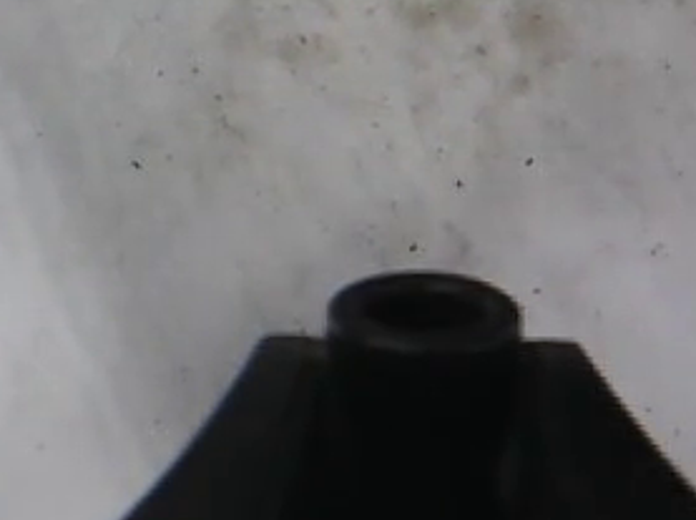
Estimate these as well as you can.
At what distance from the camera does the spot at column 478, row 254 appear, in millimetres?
Approximately 281 mm.
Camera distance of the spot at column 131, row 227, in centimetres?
Approximately 27.2 cm.
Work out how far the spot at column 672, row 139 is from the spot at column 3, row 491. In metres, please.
Approximately 0.165 m.
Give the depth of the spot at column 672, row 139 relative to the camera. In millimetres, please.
Approximately 291 mm.
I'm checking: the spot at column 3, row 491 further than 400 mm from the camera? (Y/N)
N.
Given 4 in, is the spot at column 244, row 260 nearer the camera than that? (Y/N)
N.
